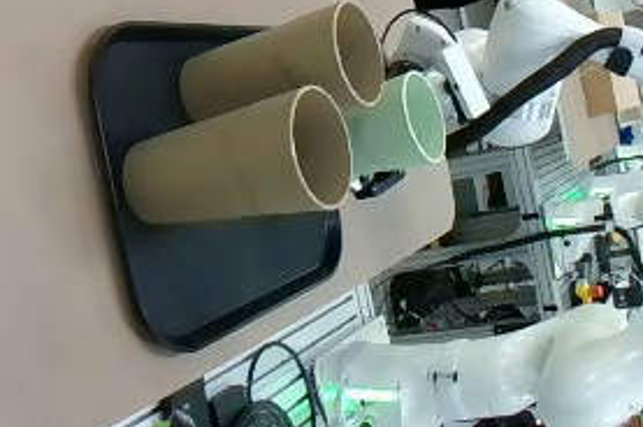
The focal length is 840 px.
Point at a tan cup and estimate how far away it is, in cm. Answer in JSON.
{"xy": [270, 156], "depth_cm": 54.9}
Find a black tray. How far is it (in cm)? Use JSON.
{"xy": [203, 281], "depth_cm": 68.1}
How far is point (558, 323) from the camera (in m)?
1.062
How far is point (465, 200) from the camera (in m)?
2.790
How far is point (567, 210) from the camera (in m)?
2.673
